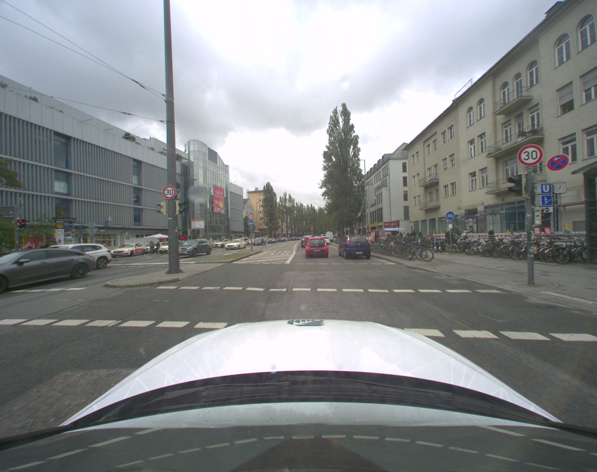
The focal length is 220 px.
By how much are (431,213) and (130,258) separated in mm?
41891

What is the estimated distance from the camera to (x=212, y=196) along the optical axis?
189 ft

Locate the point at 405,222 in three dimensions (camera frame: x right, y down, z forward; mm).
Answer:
(22185, -2517, 48118)

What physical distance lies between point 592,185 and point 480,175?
2142 cm

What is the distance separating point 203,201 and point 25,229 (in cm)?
4255

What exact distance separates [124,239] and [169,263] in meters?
36.6

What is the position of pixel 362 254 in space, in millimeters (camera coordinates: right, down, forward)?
(3675, 1188, 13727)

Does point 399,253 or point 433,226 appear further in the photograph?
point 433,226

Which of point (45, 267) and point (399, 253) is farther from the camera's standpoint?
point (399, 253)

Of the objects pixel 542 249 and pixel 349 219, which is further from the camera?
pixel 349 219

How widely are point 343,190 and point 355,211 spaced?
5.76m

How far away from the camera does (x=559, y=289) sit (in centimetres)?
565

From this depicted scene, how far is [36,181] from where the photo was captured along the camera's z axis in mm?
30323

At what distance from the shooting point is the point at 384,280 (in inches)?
295

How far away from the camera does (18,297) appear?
706 centimetres

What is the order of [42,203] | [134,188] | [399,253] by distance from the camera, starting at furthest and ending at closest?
[134,188] → [42,203] → [399,253]

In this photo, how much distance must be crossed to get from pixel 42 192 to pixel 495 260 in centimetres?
4943

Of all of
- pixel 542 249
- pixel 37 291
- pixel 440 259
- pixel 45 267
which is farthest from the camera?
pixel 440 259

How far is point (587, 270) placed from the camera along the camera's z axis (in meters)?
7.46

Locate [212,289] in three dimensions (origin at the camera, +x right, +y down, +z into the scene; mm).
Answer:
(-2745, 1636, 6774)

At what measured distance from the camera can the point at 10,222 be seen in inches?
591

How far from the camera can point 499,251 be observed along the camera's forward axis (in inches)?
525

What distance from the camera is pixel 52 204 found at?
31.8 m
